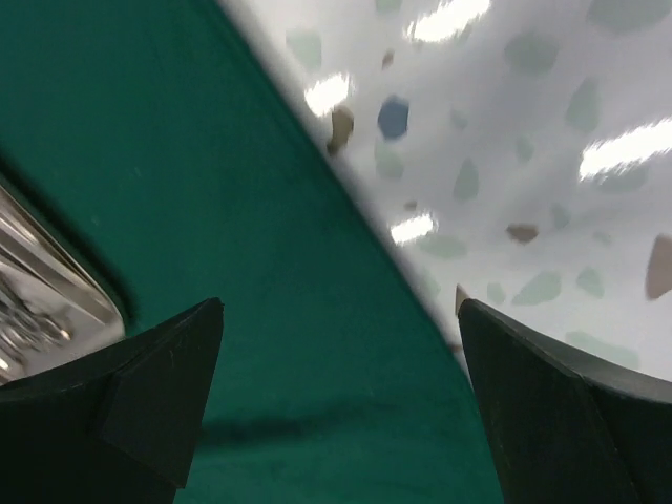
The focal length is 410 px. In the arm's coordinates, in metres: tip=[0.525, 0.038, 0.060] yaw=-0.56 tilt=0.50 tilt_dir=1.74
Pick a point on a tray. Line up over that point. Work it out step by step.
Tray: at (42, 306)
Spot straight below the gripper: (372, 256)
Error right in the picture: about -0.249 m
Error up in the picture: about -0.089 m
Picture right, in the arm's axes = (cos(yaw), sin(yaw)) = (cos(-0.56), sin(-0.56)) = (0.847, -0.531)
Picture up, in the arm's axes = (-sin(yaw), cos(yaw)) = (0.531, 0.847)
Move = error right * picture right + error up * picture up = -0.249 * (0.847, -0.531) + (-0.089) * (0.531, 0.847) = (-0.258, 0.057) m
New position = tip + move = (0.525, 0.038) + (-0.258, 0.057) = (0.267, 0.095) m
Length of the move = sqrt((-0.258)^2 + 0.057^2) = 0.264 m
Lined up before moving (within 0.02 m)? 0.264 >= 0.02, so no
